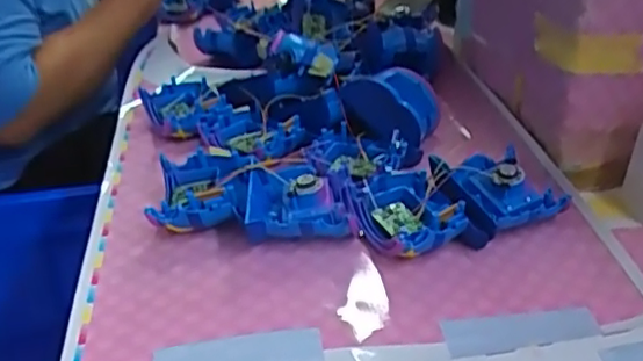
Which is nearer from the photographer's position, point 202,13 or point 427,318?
point 427,318

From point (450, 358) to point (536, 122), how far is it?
28.3 centimetres

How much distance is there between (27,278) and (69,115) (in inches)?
8.57

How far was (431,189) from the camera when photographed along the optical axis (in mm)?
559

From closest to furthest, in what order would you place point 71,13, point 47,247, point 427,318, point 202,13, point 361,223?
1. point 427,318
2. point 361,223
3. point 47,247
4. point 71,13
5. point 202,13

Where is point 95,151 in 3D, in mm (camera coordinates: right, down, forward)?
(-317, -41, 998)

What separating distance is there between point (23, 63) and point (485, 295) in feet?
1.98

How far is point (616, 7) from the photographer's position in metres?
0.55

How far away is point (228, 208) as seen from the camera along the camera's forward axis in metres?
0.55

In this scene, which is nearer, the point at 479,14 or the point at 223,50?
the point at 479,14

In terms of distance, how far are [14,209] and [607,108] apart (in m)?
0.63

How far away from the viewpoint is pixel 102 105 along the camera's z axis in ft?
3.24

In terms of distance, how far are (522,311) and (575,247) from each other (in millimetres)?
85

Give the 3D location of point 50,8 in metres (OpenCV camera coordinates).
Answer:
(-0.325, -0.206, 0.858)

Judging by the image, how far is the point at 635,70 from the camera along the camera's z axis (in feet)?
1.91

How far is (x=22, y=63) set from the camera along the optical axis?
0.82 meters

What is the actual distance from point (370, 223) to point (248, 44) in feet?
1.28

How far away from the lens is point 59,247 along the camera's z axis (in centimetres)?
82.0

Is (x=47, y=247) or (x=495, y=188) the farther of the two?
(x=47, y=247)

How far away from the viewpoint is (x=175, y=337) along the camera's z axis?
47.1 centimetres

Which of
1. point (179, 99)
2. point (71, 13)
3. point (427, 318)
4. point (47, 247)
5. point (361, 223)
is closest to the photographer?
point (427, 318)

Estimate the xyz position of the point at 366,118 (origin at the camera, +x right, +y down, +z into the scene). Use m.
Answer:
(0.043, -0.059, 0.667)

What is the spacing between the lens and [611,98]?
1.937 feet
